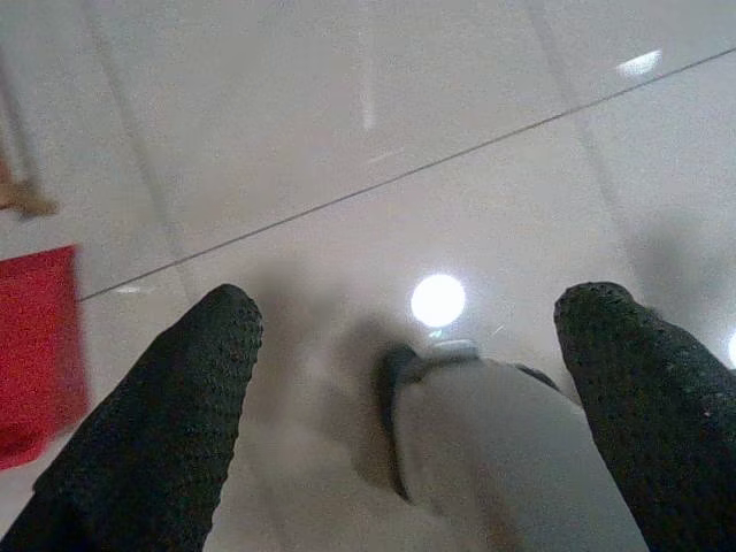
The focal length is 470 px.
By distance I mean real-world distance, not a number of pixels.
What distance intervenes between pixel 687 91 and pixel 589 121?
5.44 inches

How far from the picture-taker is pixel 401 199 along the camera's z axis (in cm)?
62.5

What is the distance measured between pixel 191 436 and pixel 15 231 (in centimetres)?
73.9

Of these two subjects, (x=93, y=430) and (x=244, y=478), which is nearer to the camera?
(x=93, y=430)

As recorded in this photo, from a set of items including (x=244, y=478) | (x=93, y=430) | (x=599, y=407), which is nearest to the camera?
(x=93, y=430)

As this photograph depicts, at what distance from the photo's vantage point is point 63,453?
0.059 m

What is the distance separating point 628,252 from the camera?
61.9cm

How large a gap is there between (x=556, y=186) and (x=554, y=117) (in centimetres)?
9.5

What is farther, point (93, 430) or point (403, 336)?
point (403, 336)

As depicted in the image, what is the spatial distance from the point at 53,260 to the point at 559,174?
0.679 metres

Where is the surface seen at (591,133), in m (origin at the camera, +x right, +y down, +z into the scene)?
(0.301, -0.192, 0.624)

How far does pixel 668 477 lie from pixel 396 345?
0.553 metres

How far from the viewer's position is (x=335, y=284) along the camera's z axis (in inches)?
24.51

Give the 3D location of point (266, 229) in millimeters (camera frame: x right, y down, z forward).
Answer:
(-140, -61, 626)

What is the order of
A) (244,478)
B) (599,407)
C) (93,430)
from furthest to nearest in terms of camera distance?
1. (244,478)
2. (599,407)
3. (93,430)

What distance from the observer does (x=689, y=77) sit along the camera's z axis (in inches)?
24.45

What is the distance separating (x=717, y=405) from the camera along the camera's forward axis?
0.063 m

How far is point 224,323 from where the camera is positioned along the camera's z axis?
84 mm

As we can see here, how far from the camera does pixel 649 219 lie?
61.9cm

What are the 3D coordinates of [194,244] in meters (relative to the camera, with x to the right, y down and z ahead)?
(-0.237, -0.041, 0.628)

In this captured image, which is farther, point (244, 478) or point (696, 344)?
point (244, 478)

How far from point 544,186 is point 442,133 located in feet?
0.512

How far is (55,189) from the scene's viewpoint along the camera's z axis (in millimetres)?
630
